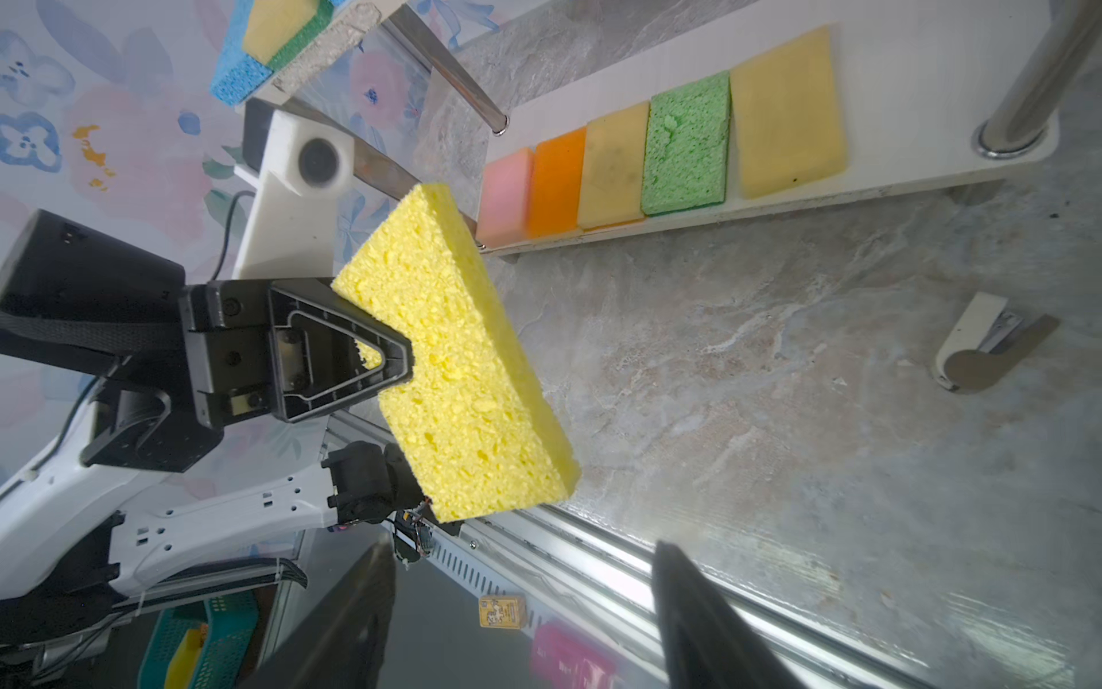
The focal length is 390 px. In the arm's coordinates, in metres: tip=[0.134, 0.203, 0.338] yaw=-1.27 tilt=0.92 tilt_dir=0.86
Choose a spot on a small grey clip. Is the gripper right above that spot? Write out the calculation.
Small grey clip: pixel (983, 343)
Where the gripper would land: (733, 494)
Error right in the image ≈ 0.172 m
Error up in the image ≈ 0.102 m
Image right, in the arm's axes = (cos(yaw), sin(yaw)) = (cos(-1.27), sin(-1.27)) = (0.296, -0.955)
Image up, in the arm's axes = (-sin(yaw), cos(yaw)) = (0.955, 0.296)
Move = error right × image right + error up × image up = 0.172 × (0.296, -0.955) + 0.102 × (0.955, 0.296) = (0.148, -0.134) m
New position = tip + move = (0.134, 0.203) + (0.148, -0.134) = (0.282, 0.069) m
Distance to move = √(0.148² + (-0.134)²) = 0.200 m
Lined up (within 0.02 m)? 0.200 ≥ 0.02, so no
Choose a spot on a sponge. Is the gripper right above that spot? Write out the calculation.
Sponge: pixel (454, 357)
Where the gripper would land: (733, 494)
Error right in the image ≈ -0.048 m
Error up in the image ≈ 0.060 m
Image right, in the arm's axes = (cos(yaw), sin(yaw)) = (cos(-1.27), sin(-1.27)) = (0.296, -0.955)
Image up, in the arm's axes = (-sin(yaw), cos(yaw)) = (0.955, 0.296)
Move = error right × image right + error up × image up = -0.048 × (0.296, -0.955) + 0.060 × (0.955, 0.296) = (0.043, 0.064) m
New position = tip + move = (0.134, 0.203) + (0.043, 0.064) = (0.177, 0.267) m
Distance to move = √(0.043² + 0.064²) = 0.077 m
Lined up (within 0.02 m)? 0.077 ≥ 0.02, so no
